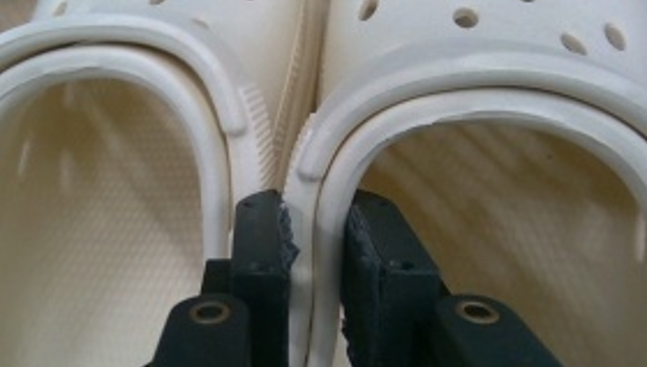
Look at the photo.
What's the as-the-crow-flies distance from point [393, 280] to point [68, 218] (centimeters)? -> 14.5 cm
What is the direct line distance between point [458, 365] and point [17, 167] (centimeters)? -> 14.7 cm
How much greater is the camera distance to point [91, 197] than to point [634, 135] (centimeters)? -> 9.1 cm
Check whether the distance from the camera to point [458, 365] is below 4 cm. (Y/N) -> N
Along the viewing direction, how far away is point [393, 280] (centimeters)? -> 7.6 cm
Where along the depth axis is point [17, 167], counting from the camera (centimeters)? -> 15.1 cm
